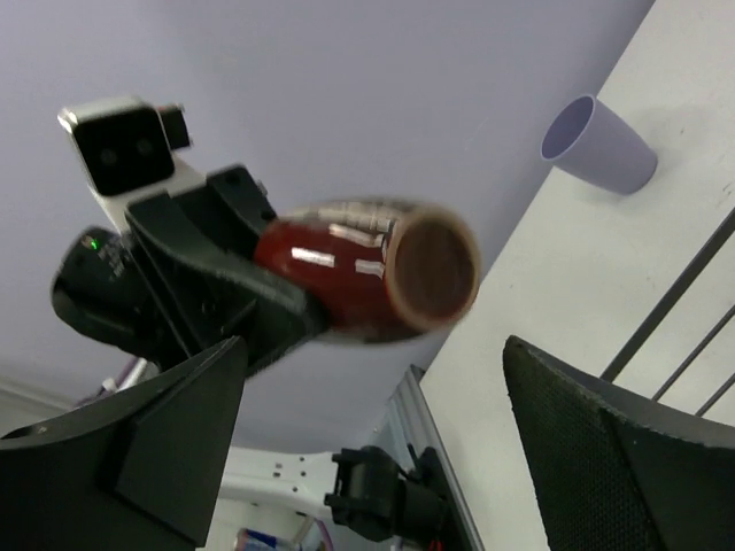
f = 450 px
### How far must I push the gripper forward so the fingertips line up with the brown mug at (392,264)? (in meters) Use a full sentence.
Counting only the direction the gripper points, the brown mug at (392,264) is ahead of the jaw tips by 0.012 meters.

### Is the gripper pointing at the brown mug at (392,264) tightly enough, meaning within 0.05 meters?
yes

